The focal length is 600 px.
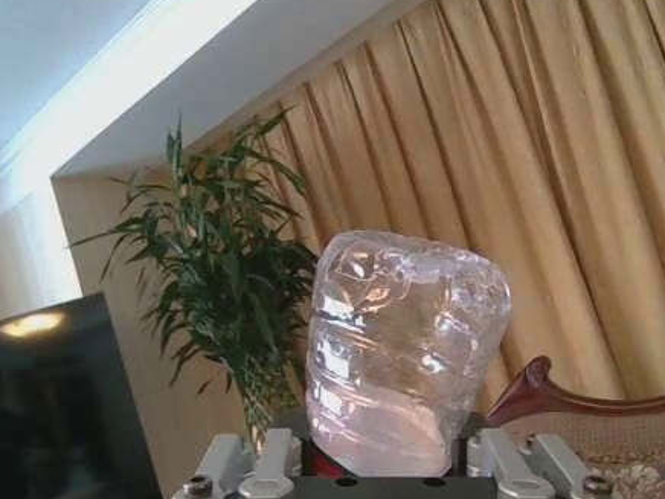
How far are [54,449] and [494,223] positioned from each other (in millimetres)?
1948

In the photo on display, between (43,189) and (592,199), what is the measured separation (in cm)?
239.8

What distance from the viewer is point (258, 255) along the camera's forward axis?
7.321ft

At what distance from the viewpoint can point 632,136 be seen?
6.843 feet

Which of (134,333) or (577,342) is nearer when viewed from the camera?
(577,342)

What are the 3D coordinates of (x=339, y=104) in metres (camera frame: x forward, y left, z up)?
(2.790, -0.034, 0.662)

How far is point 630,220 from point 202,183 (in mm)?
1616

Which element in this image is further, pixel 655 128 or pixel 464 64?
pixel 464 64

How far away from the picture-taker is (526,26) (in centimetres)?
228.4

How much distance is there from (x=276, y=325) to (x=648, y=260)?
133.7 centimetres

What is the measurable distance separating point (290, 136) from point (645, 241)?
1662 mm

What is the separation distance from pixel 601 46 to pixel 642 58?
15.3 cm

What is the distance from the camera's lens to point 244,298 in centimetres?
220.5

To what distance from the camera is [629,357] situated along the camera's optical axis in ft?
6.98

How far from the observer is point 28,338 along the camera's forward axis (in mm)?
2386

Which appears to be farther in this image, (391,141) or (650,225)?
(391,141)

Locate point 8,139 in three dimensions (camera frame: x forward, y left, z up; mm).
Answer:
(2931, 1557, 525)

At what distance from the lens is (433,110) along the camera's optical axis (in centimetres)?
252.4

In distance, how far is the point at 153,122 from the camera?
263.4 centimetres

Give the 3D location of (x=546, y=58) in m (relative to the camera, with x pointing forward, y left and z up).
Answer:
(2.247, -0.800, 0.710)

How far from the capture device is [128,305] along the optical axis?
9.530 ft
